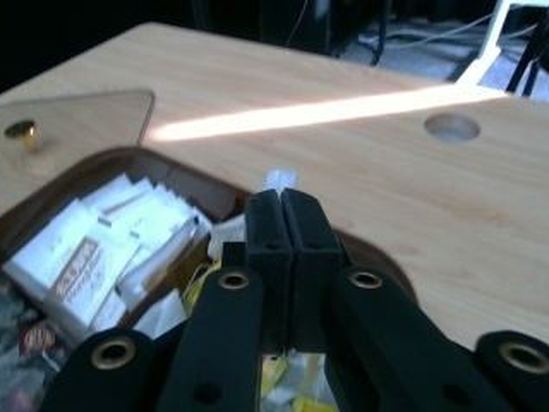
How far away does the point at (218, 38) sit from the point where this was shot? about 23.0 inches
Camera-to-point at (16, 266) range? about 9.7 inches
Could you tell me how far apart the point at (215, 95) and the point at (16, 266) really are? about 11.7 inches
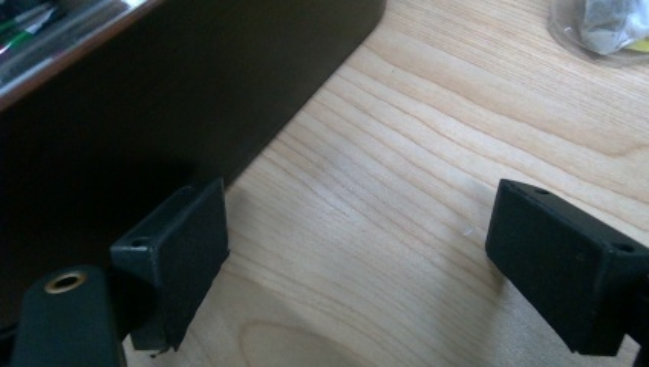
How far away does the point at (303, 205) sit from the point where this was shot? about 4.3 inches
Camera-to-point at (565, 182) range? about 4.4 inches
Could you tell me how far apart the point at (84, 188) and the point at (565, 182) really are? about 5.3 inches
